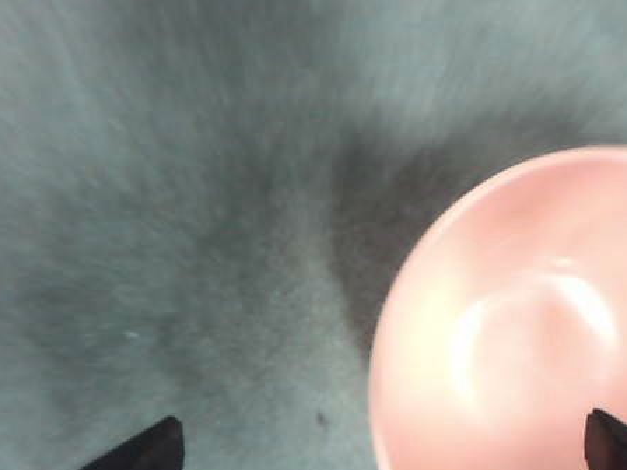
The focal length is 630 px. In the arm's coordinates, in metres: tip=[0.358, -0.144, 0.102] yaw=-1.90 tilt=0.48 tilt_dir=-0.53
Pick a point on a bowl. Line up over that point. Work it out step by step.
Bowl: at (615, 279)
Where the gripper would land: (380, 418)
Error right in the image ≈ 0.075 m
Error up in the image ≈ 0.036 m
Image right, in the arm's axes = (cos(yaw), sin(yaw)) = (cos(-1.90), sin(-1.90)) = (-0.323, -0.946)
Image up, in the arm's axes = (-sin(yaw), cos(yaw)) = (0.946, -0.323)
Move = error right × image right + error up × image up = 0.075 × (-0.323, -0.946) + 0.036 × (0.946, -0.323) = (0.010, -0.083) m
Target = tip + move = (0.358, -0.144) + (0.010, -0.083) = (0.368, -0.227) m
Length of the move = √(0.010² + (-0.083)²) = 0.084 m
Lined up already (within 0.02 m)? 0.084 ≥ 0.02, so no
